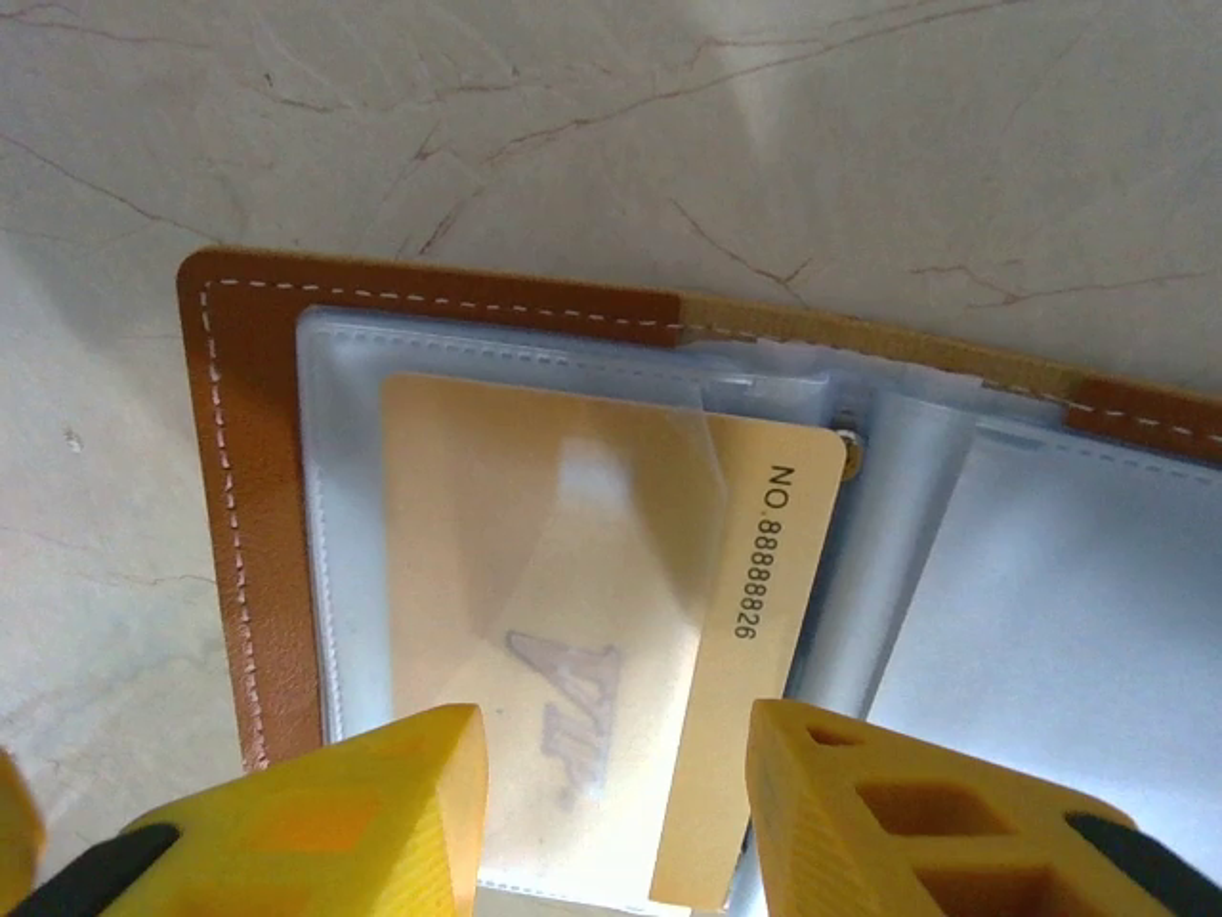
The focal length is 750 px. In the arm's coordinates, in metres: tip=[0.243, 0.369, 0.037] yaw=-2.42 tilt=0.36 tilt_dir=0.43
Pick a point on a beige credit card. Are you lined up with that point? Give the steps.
Beige credit card: pixel (573, 612)
Going straight down, the gripper lands at: (637, 697)
Offset right in the image ~ -0.007 m
Offset up in the image ~ 0.013 m
Image right, in the arm's axes = (cos(yaw), sin(yaw)) = (cos(-2.42), sin(-2.42)) = (-0.751, -0.661)
Image up, in the arm's axes = (-sin(yaw), cos(yaw)) = (0.661, -0.751)
Move = offset right * image right + offset up * image up = -0.007 * (-0.751, -0.661) + 0.013 * (0.661, -0.751) = (0.014, -0.005) m
Target = tip + move = (0.243, 0.369) + (0.014, -0.005) = (0.257, 0.364) m
Distance to move = sqrt(0.014**2 + (-0.005)**2) = 0.015 m
Lined up (within 0.02 m)? 0.015 < 0.02, so yes
